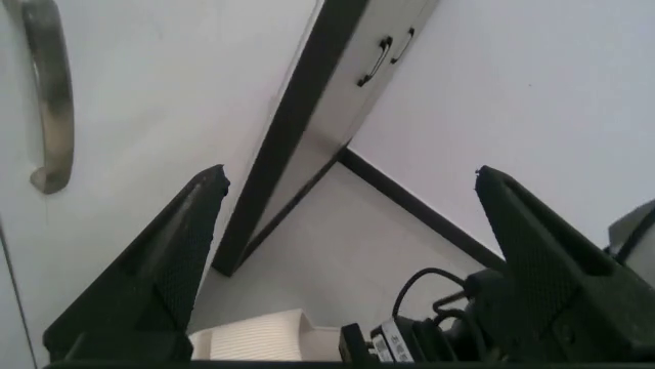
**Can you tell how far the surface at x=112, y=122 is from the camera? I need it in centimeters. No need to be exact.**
20cm

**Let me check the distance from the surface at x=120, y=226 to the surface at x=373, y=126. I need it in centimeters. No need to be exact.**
102cm

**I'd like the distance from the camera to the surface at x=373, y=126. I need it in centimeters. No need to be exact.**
118cm

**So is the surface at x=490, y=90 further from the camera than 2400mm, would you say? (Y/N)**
N

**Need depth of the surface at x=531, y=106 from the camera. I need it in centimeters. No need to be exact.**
97cm

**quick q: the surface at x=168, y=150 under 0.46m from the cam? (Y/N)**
Y

